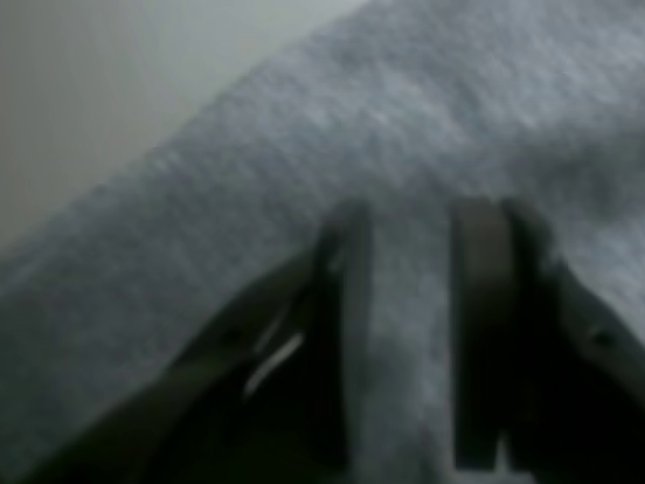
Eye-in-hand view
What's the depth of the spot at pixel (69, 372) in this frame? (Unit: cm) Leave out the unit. 11.2
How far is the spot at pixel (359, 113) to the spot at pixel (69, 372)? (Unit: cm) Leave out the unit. 7.0
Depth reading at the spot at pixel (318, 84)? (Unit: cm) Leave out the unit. 13.2
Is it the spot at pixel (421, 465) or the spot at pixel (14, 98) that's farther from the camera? spot at pixel (14, 98)
